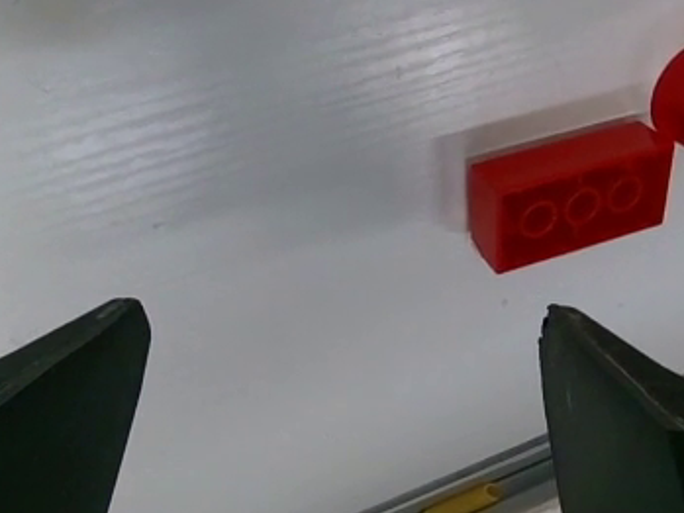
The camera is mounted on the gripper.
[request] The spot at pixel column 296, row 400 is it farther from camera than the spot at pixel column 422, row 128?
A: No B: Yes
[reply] B: Yes
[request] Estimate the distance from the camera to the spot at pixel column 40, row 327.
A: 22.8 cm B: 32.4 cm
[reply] A: 22.8 cm
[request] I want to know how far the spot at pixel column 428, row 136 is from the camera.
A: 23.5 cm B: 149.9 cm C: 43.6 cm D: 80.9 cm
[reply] A: 23.5 cm
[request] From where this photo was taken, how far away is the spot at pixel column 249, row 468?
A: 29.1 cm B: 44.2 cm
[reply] A: 29.1 cm
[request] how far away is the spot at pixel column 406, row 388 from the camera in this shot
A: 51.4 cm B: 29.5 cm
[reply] B: 29.5 cm
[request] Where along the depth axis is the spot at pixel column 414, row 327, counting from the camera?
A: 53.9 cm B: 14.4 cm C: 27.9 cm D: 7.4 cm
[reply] C: 27.9 cm
